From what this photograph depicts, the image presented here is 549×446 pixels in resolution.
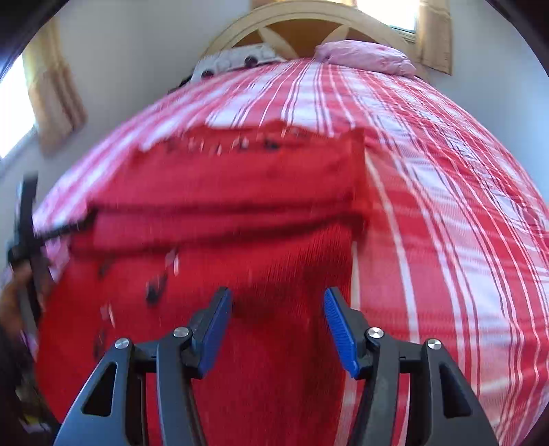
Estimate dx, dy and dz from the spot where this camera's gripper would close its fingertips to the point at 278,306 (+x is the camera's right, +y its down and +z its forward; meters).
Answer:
(0.000, 0.005, -0.009)

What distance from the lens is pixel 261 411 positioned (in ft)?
0.28

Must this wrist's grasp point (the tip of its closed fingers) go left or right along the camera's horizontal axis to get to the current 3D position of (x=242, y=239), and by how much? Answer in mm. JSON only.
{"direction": "left", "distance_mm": 27}

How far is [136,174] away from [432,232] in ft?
1.23

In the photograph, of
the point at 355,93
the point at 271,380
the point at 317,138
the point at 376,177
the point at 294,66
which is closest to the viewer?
the point at 271,380

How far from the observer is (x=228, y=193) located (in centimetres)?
19.0

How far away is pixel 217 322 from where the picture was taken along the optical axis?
8.6cm

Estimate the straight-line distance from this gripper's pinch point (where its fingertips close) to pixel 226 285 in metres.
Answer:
0.03

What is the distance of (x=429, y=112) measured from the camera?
376 millimetres

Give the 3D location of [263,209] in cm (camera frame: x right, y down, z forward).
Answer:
(-1.0, -2.2, 16.9)

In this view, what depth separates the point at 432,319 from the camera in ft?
0.35

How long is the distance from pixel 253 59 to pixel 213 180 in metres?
1.23

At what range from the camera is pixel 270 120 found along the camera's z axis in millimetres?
343

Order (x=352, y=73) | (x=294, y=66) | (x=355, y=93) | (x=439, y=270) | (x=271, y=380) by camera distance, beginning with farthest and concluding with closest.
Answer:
1. (x=294, y=66)
2. (x=352, y=73)
3. (x=355, y=93)
4. (x=439, y=270)
5. (x=271, y=380)

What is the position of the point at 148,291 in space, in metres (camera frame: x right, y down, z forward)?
(-0.101, 0.044, 0.141)

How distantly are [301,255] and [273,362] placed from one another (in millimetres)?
68

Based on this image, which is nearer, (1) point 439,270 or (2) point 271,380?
(2) point 271,380

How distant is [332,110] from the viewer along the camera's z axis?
1.143 ft

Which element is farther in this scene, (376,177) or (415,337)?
(376,177)

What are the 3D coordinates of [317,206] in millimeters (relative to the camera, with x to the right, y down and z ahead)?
(31, -22, 156)

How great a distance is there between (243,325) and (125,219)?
0.20 metres

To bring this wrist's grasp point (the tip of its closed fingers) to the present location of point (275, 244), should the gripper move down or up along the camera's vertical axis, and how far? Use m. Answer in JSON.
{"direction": "up", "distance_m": 0.030}

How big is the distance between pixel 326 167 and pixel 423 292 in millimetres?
136

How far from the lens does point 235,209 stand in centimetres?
17.7

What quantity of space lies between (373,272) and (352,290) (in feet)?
0.07

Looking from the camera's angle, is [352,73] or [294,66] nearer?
[352,73]

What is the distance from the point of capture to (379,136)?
27.4cm
